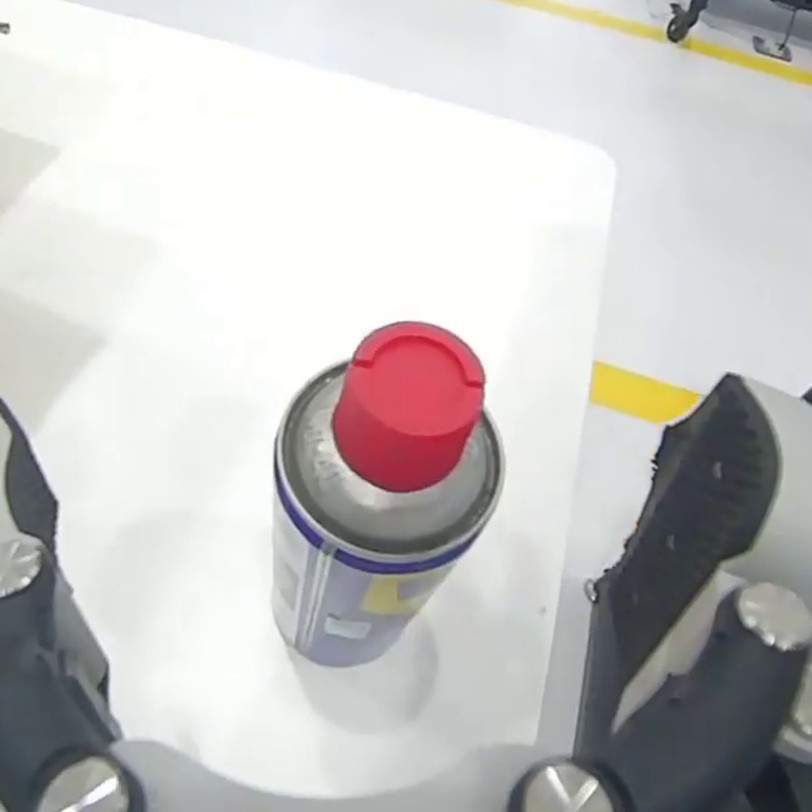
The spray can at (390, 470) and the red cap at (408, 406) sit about 0.019 meters from each other.
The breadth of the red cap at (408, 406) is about 0.032 meters.
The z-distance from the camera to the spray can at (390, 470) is 0.158 meters.
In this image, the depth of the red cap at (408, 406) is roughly 0.148 meters.
